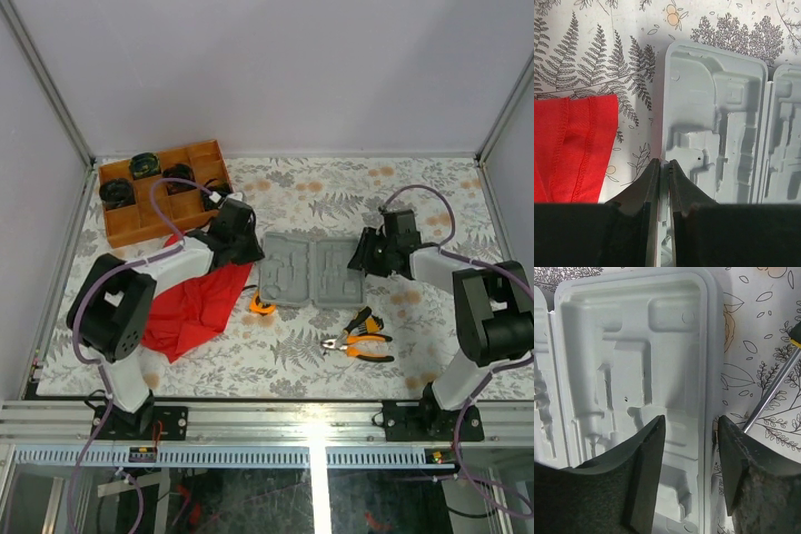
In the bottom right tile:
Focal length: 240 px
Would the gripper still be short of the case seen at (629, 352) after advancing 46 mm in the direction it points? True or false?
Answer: False.
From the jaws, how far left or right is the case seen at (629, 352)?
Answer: 0.038 m to the left.
